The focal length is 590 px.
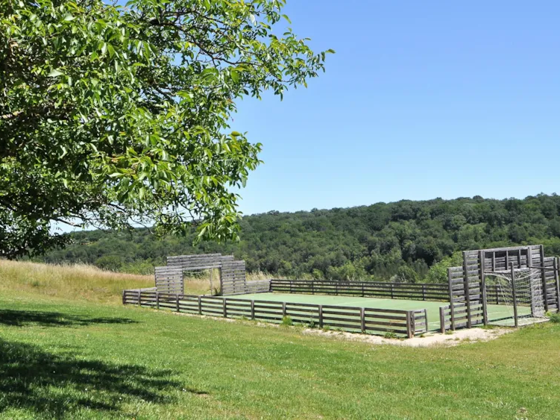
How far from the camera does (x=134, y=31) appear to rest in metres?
6.70

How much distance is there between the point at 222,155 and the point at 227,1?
3321 mm

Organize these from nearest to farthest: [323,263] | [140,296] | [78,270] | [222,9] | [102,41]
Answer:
[102,41] → [222,9] → [140,296] → [78,270] → [323,263]

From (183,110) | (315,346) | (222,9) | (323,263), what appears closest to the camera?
(183,110)

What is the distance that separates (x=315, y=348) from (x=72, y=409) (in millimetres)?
9285

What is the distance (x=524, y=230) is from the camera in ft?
234

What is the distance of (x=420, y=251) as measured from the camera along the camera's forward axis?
75.0m

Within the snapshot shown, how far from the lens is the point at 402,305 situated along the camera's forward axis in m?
28.7

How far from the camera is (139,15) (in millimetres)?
7956

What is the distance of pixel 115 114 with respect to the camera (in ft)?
19.2

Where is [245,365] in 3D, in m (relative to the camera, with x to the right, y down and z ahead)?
(-0.69, 3.12, 11.79)

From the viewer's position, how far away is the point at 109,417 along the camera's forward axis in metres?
6.37

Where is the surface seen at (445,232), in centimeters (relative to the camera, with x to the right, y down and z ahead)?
(2163, 293, 7734)

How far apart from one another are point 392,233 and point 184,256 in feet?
161

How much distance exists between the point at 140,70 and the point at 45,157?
2516 mm

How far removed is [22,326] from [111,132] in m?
12.4

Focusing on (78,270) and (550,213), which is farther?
(550,213)

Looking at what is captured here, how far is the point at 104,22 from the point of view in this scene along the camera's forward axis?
5443 millimetres

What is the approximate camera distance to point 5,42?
21.4 feet

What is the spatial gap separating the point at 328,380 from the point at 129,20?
707 cm

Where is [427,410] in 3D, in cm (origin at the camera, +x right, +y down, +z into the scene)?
(221, 301, 886)

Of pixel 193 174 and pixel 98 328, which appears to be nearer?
pixel 193 174

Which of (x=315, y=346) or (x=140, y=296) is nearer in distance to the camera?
(x=315, y=346)
